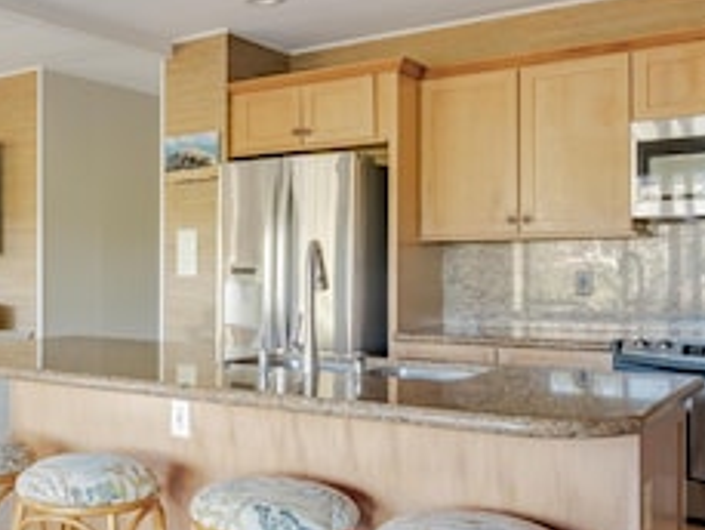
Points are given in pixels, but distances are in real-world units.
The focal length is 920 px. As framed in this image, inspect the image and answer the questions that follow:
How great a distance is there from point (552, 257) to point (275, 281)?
1.28 m

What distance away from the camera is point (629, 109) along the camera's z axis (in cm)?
418

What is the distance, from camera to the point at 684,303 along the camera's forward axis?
437 cm

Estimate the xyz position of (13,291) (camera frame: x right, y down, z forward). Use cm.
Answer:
(-217, 17, 560)

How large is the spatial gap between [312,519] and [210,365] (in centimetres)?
74

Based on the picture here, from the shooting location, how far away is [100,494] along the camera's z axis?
7.30 feet

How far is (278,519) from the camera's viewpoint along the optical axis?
2063mm

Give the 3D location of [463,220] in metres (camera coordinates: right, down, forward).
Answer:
(0.46, -0.20, 4.47)

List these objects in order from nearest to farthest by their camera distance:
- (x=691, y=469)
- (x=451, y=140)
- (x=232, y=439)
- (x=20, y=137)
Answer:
(x=232, y=439), (x=691, y=469), (x=451, y=140), (x=20, y=137)

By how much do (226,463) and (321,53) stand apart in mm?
3088

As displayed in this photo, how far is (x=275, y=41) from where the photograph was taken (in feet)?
16.2

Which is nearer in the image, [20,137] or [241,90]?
[241,90]

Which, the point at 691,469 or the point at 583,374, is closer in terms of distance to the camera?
the point at 583,374

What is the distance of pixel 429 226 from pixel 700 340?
3.94ft

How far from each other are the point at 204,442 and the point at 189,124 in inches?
101

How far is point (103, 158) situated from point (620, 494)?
457 cm

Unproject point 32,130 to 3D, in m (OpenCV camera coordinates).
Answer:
(-2.01, -0.85, 5.53)

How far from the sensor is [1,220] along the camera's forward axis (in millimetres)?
5638

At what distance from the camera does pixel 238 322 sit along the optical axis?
452cm

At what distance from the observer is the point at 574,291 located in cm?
457

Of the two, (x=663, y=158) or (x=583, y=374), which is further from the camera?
(x=663, y=158)

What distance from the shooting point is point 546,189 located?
14.2ft

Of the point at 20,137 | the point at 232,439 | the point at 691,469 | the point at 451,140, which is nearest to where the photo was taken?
the point at 232,439
